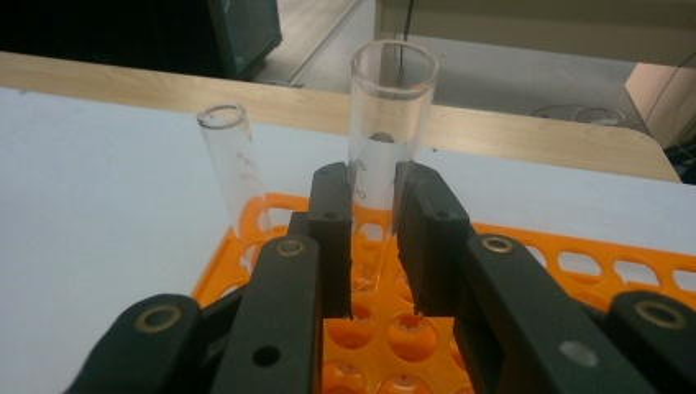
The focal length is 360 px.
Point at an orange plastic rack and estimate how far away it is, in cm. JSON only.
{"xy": [389, 348], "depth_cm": 12.7}
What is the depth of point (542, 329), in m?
0.052
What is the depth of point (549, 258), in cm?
15.4
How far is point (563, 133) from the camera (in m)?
0.335
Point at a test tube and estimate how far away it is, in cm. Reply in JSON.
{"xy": [224, 120], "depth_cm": 11.1}
